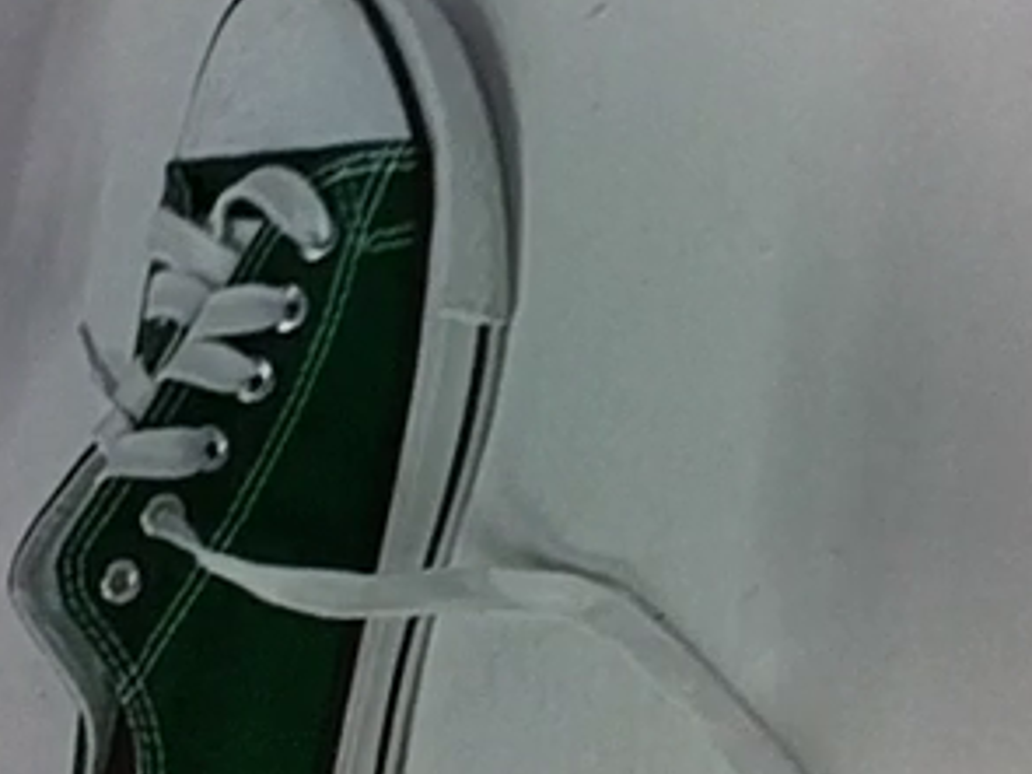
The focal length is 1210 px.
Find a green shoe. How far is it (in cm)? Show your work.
Pixel: (299, 411)
Edges: (80, 458), (452, 542)
Apparent size = √((452 − 80)² + (542 − 458)²) = 381 px
Real size ≈ 8.4 cm
Distance from the camera = focal length × real size ÷ apparent size = 1210 × 8.4 ÷ 381 = 26.7 cm
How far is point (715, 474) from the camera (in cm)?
24.3
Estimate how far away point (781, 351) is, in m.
0.239
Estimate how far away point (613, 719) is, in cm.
24.6
